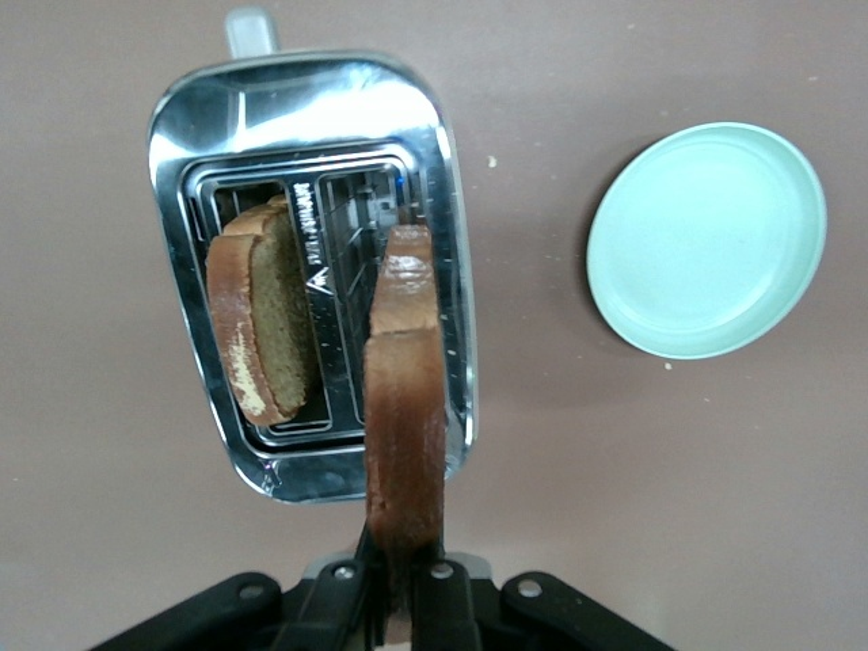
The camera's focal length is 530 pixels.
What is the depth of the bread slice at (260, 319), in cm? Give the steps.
True size ≈ 10.2 cm
Edge pixels: (240, 215), (281, 421)
Apparent size = sqrt((281 - 240)^2 + (421 - 215)^2) = 210 px
Depth = focal length * true size / apparent size = 530 * 10.2 / 210 = 25.7 cm
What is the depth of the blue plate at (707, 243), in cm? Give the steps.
True size ≈ 19.7 cm
Edge pixels: (595, 296), (819, 184)
Apparent size = sqrt((819 - 595)^2 + (296 - 184)^2) = 250 px
Depth = focal length * true size / apparent size = 530 * 19.7 / 250 = 41.8 cm
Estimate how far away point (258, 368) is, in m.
0.237
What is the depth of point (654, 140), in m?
0.428
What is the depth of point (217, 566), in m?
0.558
